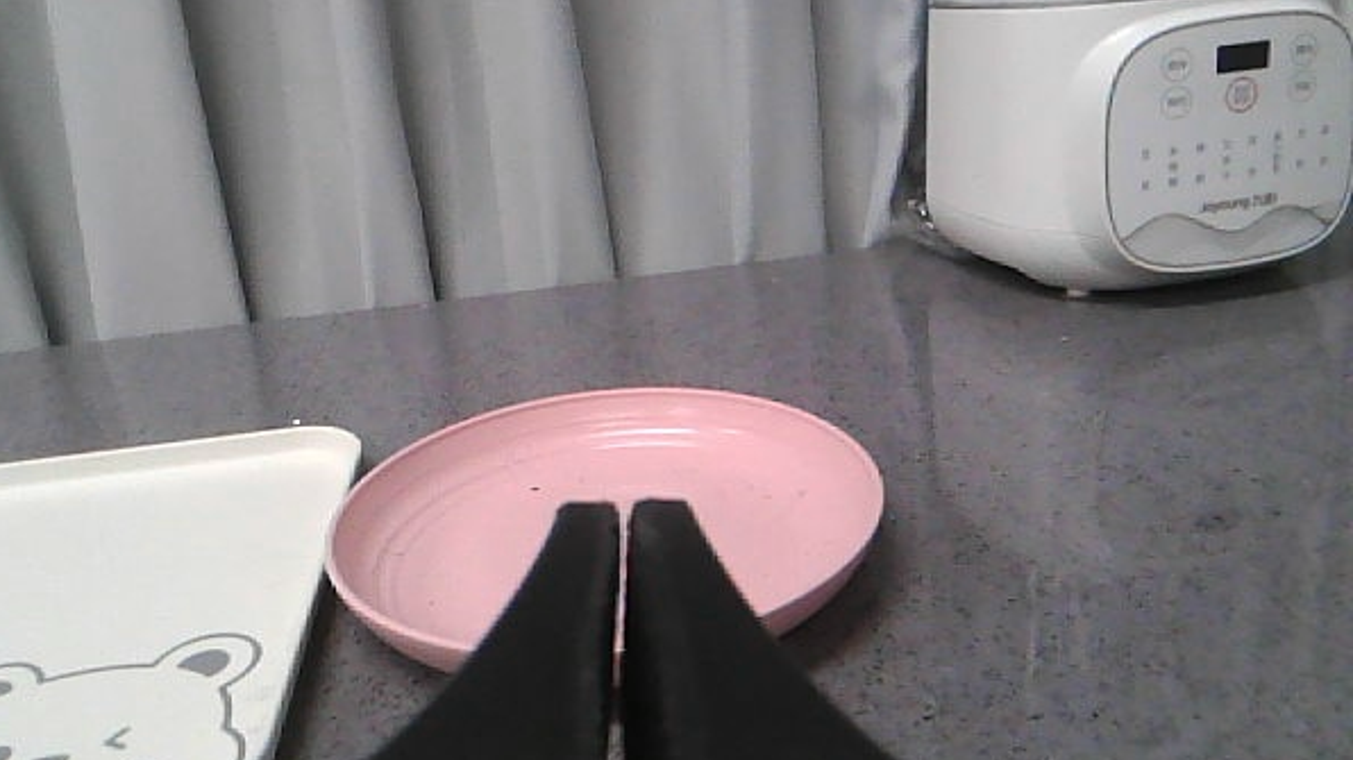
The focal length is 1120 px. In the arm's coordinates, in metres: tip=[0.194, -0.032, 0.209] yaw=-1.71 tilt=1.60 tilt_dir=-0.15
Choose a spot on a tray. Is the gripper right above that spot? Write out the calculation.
Tray: pixel (110, 604)
Spot straight below the gripper: below the image
Offset right in the image ≈ -0.202 m
Offset up in the image ≈ 0.254 m
Image right, in the arm's axes = (cos(yaw), sin(yaw)) = (cos(-1.71), sin(-1.71)) = (-0.139, -0.990)
Image up, in the arm's axes = (-sin(yaw), cos(yaw)) = (0.990, -0.139)
Move = offset right · image right + offset up · image up = -0.202 · (-0.139, -0.990) + 0.254 · (0.990, -0.139) = (0.280, 0.165) m
Goal = tip + move = (0.194, -0.032) + (0.280, 0.165) = (0.474, 0.133) m
Length of the move = √(0.280² + 0.165²) = 0.325 m
Lined up (within 0.02 m)? 0.325 ≥ 0.02, so no
